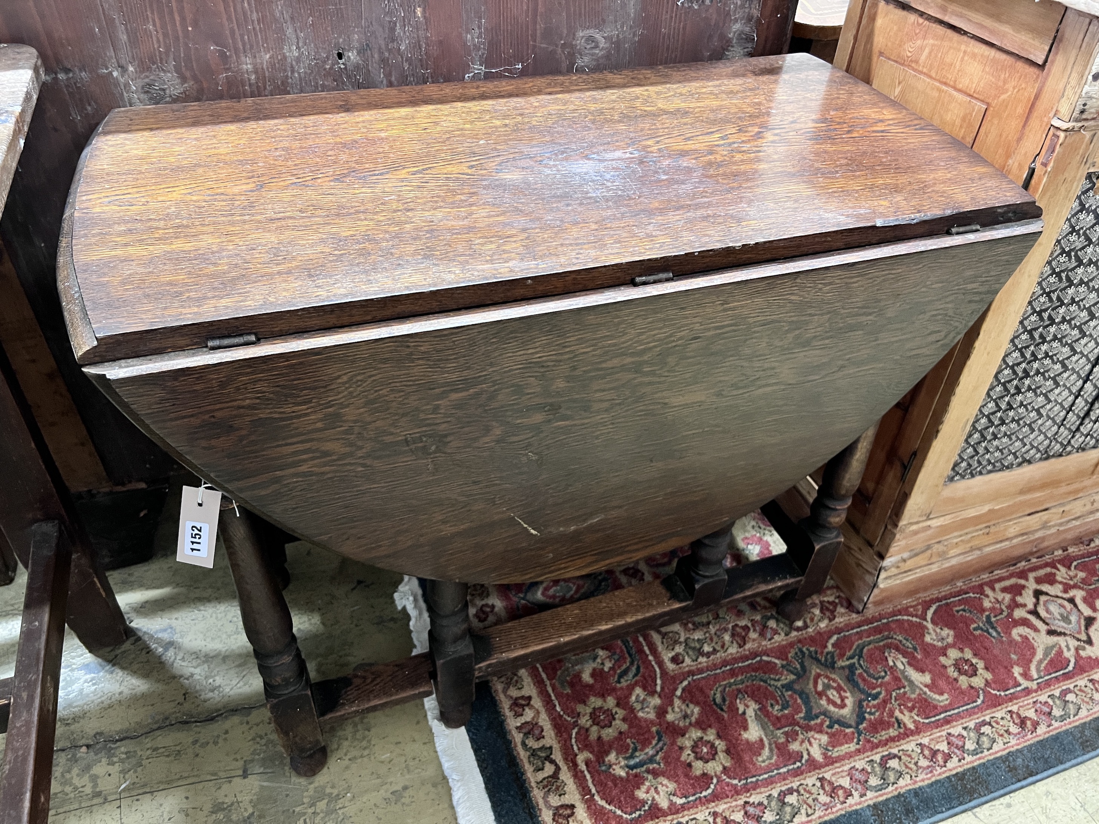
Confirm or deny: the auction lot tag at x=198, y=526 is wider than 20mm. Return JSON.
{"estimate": true}

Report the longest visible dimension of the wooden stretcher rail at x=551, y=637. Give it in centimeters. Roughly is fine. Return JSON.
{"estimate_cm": 65}

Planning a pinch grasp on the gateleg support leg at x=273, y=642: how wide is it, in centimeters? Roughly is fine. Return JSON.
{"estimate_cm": 5}

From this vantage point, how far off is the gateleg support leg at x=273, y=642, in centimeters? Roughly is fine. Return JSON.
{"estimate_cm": 134}

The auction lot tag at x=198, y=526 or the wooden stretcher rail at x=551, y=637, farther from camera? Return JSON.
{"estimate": "wooden stretcher rail"}

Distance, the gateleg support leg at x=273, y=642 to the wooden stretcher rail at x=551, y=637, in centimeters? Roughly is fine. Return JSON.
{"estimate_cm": 36}

